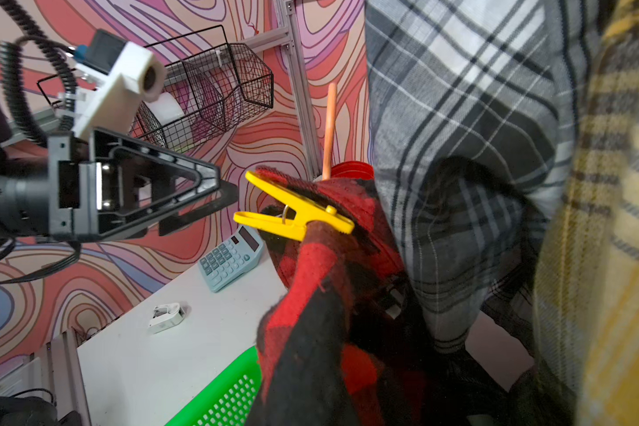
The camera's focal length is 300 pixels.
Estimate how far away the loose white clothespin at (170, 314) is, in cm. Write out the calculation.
Physical size ~ 6.8 cm
Opposite edges: (149, 323), (183, 309)
Size in pixels = sqrt((183 - 149)**2 + (323 - 309)**2) = 37 px
Depth = focal length * physical size / size in pixels = 300 * 6.8 / 37 = 55.1 cm
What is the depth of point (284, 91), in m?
0.821
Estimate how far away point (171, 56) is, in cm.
61.7
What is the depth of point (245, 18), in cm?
69.6
